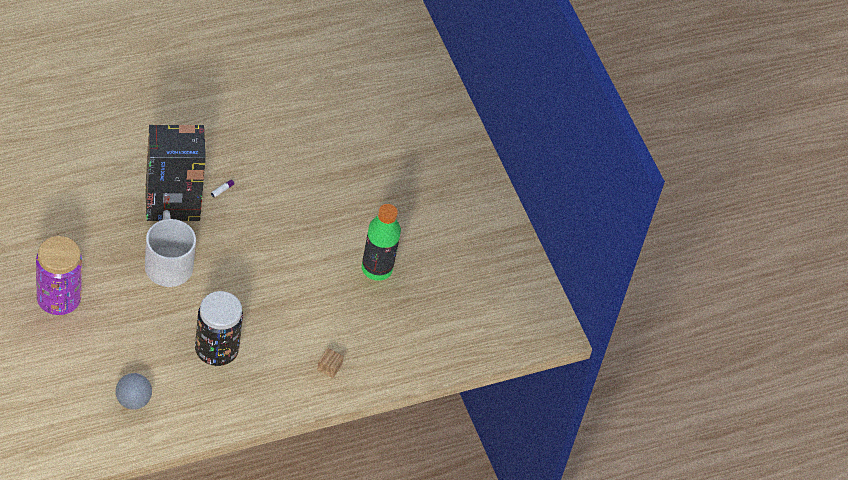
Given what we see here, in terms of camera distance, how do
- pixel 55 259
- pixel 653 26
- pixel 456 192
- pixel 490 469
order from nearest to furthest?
pixel 55 259 → pixel 456 192 → pixel 490 469 → pixel 653 26

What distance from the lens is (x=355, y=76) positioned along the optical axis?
416.2cm

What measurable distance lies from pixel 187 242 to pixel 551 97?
634 mm

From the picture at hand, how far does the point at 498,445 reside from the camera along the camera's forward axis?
14.595 feet

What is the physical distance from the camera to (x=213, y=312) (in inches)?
145.42

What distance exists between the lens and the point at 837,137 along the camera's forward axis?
509.9cm

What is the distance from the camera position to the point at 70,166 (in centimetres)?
397.0

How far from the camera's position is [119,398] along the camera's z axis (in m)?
3.682

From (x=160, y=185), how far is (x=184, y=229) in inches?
3.20

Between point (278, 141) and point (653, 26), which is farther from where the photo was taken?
point (653, 26)

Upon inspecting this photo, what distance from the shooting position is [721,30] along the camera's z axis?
5236mm

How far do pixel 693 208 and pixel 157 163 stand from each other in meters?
1.503

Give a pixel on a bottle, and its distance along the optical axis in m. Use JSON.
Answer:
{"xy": [381, 244], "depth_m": 3.833}

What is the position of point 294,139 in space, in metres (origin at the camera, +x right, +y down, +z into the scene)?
(-0.221, -0.171, 4.064)

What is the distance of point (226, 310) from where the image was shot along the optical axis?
3.699 m

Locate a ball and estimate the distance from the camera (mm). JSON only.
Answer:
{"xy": [133, 391], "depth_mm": 3671}

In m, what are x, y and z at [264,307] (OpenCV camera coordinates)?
(-0.258, 0.109, 3.855)

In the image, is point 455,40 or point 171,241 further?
point 455,40

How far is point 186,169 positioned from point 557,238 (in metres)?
0.620
